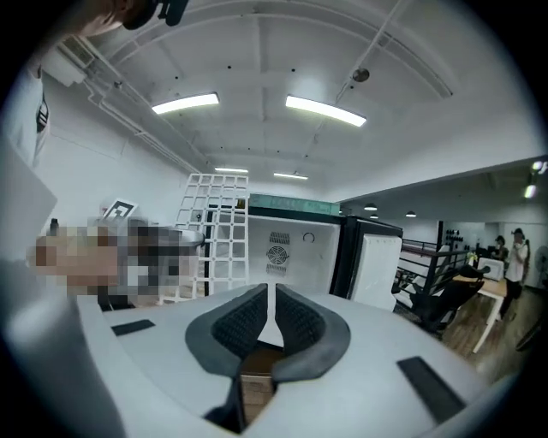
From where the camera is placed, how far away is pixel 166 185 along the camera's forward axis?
328.4cm

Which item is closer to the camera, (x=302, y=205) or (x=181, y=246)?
(x=181, y=246)

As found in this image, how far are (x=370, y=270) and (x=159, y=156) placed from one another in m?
4.749

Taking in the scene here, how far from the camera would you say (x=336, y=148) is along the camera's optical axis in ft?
11.400

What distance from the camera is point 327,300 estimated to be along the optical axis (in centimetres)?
7.3

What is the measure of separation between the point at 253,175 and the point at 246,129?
2.303 metres

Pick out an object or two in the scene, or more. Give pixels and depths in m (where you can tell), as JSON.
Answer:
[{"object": "fridge", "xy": [292, 247], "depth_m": 0.529}, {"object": "shelf", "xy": [215, 230]}]

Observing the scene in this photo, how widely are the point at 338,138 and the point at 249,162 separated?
3.463 metres

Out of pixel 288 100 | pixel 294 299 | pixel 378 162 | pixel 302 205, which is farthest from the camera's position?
pixel 378 162

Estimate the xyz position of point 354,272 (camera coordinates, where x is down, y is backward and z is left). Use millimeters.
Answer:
(120, -252, -187)

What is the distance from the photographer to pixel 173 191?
3588mm

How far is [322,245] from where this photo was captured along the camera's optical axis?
19.46 inches

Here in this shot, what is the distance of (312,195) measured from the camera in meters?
5.323

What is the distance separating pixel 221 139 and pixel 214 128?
1.773ft

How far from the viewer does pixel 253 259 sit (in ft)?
1.885

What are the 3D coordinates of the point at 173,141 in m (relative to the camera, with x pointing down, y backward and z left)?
(-2.295, -2.877, 2.871)

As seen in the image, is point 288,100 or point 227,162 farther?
point 227,162

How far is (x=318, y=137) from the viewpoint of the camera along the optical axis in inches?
125.26
